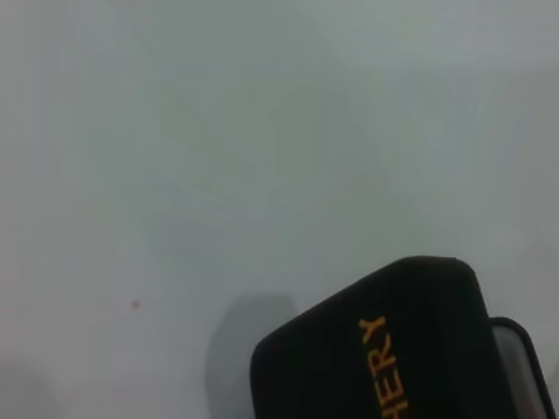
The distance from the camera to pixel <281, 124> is 29 cm.
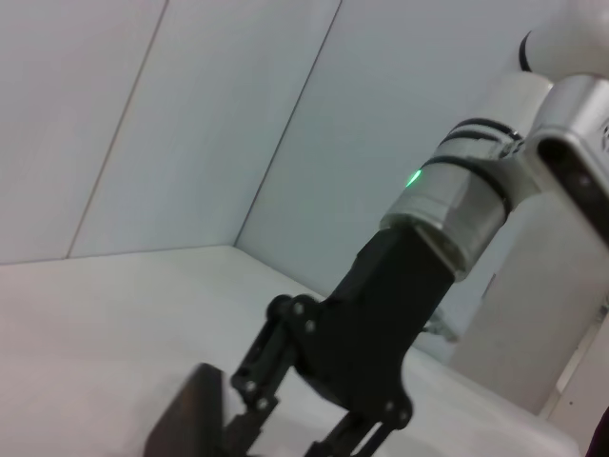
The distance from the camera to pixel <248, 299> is 73 cm.
